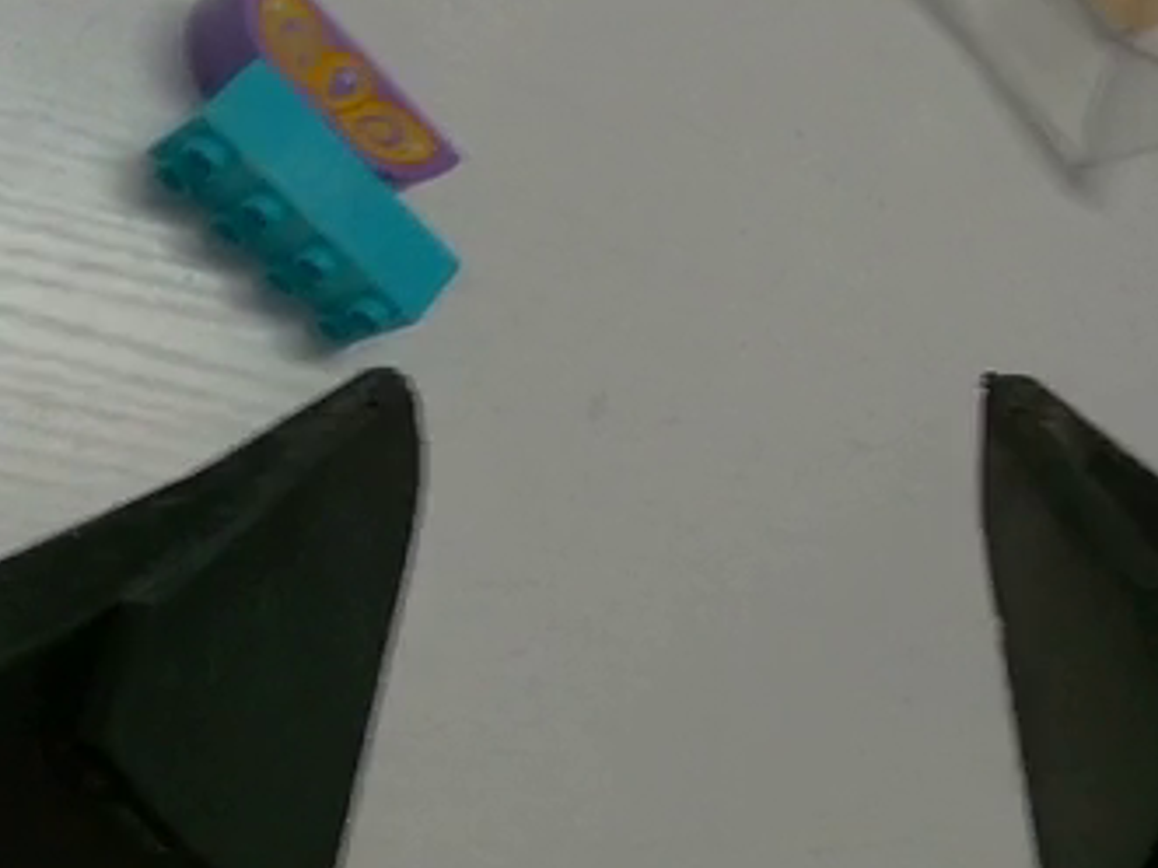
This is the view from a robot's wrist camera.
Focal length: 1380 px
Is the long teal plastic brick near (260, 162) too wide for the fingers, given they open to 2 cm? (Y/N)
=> Y.
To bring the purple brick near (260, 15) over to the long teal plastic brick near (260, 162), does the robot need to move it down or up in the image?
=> Down.
